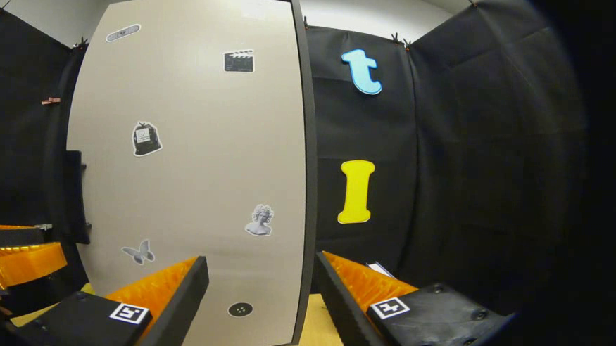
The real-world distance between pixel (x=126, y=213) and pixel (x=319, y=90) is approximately 865 millimetres.
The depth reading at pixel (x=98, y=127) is 210 millimetres.
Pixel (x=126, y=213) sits 231 millimetres from the camera.
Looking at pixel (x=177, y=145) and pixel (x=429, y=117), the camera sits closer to pixel (x=177, y=145).
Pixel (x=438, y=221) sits 914 millimetres from the camera.
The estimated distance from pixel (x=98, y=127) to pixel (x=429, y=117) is 1194 millimetres.
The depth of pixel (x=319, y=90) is 899 millimetres.
